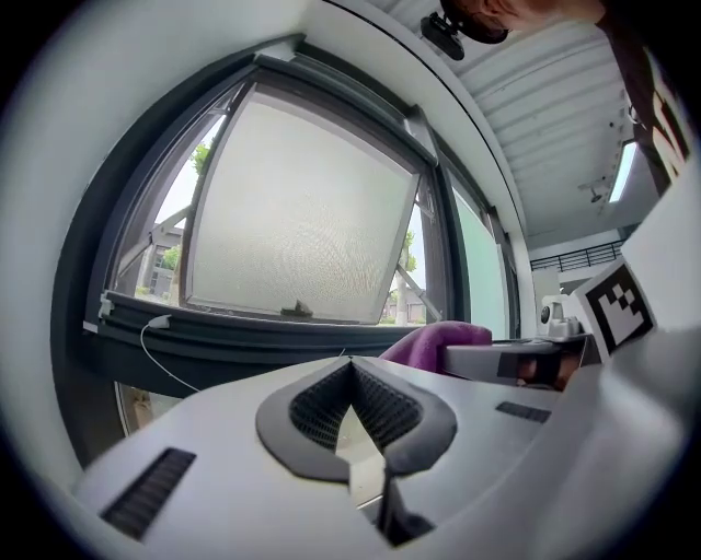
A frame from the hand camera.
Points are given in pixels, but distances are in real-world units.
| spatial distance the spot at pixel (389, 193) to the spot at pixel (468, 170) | 1433 millimeters. |
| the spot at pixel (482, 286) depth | 974 millimeters. |
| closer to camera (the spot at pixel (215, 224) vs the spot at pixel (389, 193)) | The spot at pixel (215, 224). |
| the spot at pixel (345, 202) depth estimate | 587 millimeters. |
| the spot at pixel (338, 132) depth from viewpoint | 508 millimeters. |
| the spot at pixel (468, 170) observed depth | 1312 millimeters. |
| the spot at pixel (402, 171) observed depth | 676 millimeters. |
